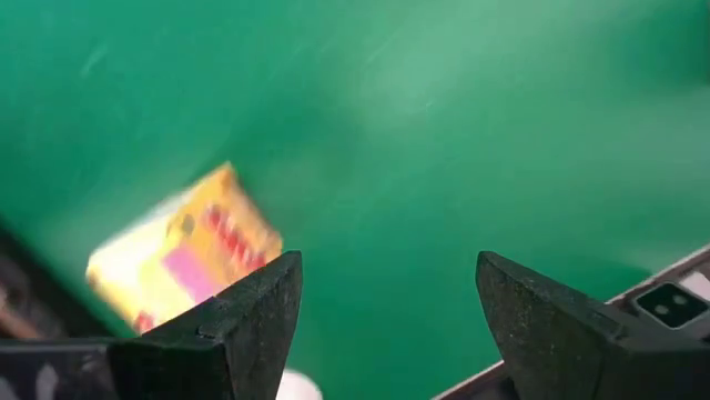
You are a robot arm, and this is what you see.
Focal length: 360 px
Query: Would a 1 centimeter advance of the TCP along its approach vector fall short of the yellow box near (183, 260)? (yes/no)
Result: Yes
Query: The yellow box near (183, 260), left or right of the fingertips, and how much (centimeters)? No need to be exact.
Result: Lining my fingers up with the yellow box near (183, 260) takes a sideways move of 8 centimeters left.
